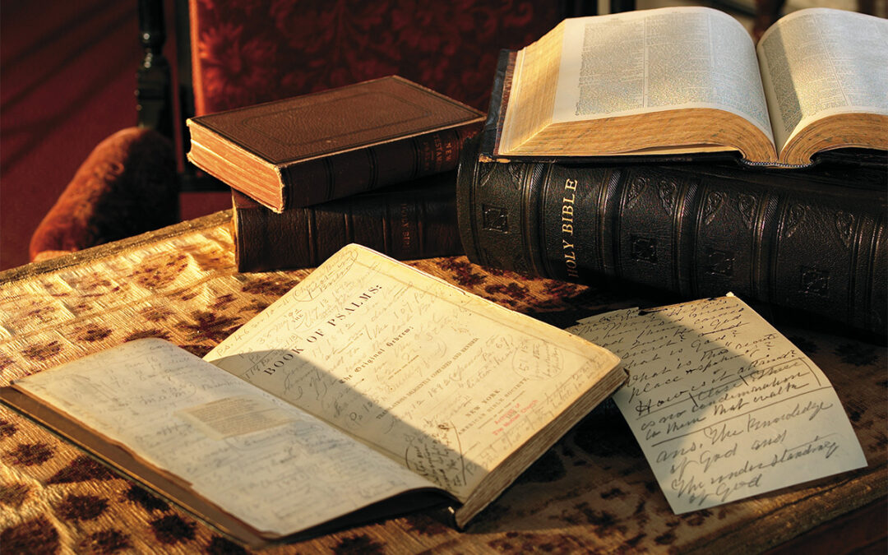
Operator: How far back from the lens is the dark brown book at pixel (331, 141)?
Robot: 92.5 centimeters, roughly.
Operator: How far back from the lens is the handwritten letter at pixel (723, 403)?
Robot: 72.4 centimeters, roughly.
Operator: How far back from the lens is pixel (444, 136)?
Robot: 95.0 centimeters, roughly.
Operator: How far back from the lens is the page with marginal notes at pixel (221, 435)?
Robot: 66.4 centimeters, roughly.
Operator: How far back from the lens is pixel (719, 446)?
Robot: 70.2 centimeters, roughly.
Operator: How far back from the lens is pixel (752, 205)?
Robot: 80.4 centimeters, roughly.
